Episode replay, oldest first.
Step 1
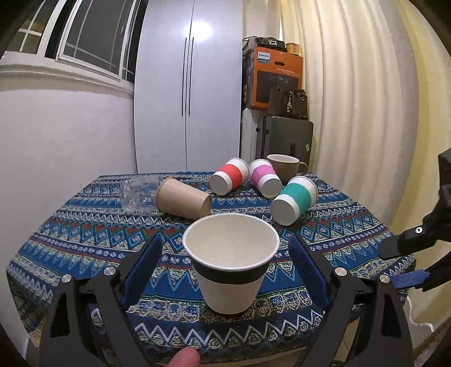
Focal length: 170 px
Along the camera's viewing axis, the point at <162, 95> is 131.0 centimetres out.
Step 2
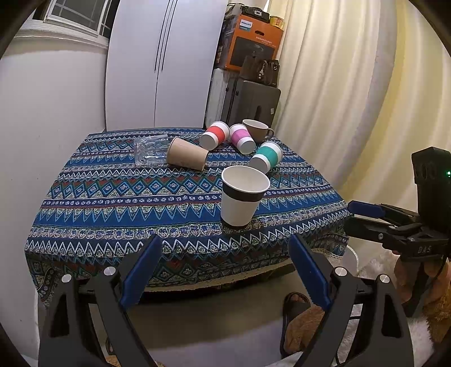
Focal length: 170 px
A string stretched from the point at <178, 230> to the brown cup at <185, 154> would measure 18.0 centimetres.
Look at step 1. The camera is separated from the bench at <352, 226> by 28.4 centimetres.
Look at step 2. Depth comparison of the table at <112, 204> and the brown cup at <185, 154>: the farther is the brown cup.
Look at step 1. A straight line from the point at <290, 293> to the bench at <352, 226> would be 22.6 centimetres long.
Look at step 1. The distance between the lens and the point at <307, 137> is 112.0 centimetres.
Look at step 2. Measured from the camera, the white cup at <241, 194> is 23.8 centimetres away.
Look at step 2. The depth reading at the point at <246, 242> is 27.4 centimetres.
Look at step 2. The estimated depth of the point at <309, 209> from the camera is 37.4 centimetres.
